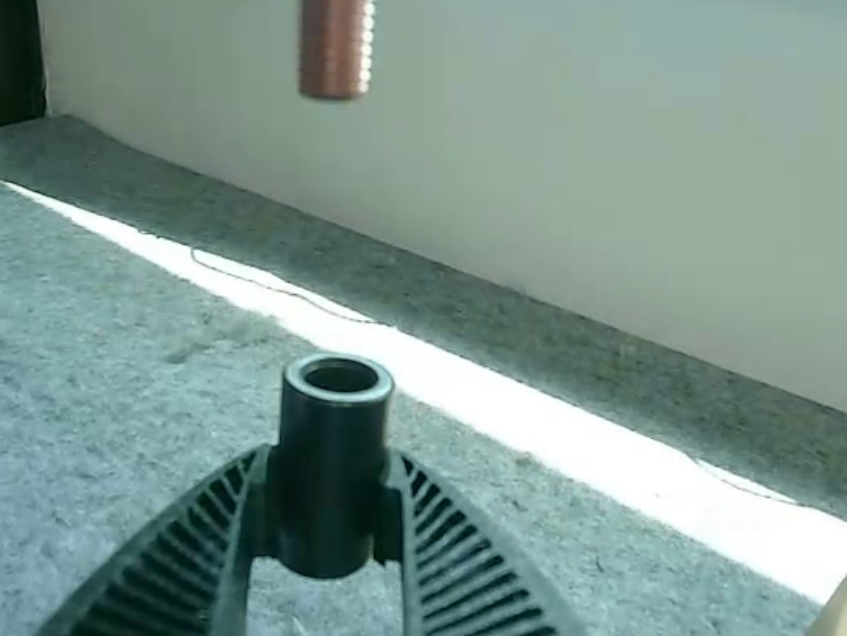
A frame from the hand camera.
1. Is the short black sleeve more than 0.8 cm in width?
yes
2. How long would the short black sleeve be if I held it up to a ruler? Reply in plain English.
The object referred to as the short black sleeve is roughly 3.9 cm long.
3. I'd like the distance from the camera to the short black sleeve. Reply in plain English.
From the viewpoint of this photo, the short black sleeve is 11.6 cm away.
